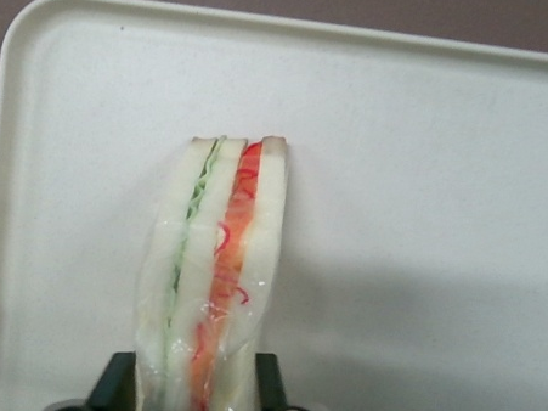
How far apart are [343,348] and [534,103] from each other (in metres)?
0.146

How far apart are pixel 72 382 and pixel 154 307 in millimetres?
122

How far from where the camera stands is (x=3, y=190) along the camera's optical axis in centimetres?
22.5

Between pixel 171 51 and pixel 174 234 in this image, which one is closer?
pixel 174 234

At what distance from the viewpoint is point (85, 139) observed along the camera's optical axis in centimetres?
22.8

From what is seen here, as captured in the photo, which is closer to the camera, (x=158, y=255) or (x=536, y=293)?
(x=158, y=255)

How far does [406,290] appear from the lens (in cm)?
23.5

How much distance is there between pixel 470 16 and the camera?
22.8 cm

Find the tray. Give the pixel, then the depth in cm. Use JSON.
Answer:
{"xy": [423, 170], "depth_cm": 23.2}

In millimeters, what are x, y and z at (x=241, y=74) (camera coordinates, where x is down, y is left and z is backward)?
(-62, 16, -227)

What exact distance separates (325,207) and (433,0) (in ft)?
0.351

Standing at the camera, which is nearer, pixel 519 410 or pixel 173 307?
pixel 173 307

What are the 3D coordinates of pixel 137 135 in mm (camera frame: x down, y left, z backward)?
(-34, 67, -228)

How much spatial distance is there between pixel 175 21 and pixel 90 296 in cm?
14.2

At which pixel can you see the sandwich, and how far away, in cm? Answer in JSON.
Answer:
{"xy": [212, 280], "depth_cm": 15.3}

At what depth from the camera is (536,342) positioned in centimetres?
23.7

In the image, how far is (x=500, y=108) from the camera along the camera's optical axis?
23.1cm

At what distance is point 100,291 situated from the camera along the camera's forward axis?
0.232 metres

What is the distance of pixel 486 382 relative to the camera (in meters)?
0.238
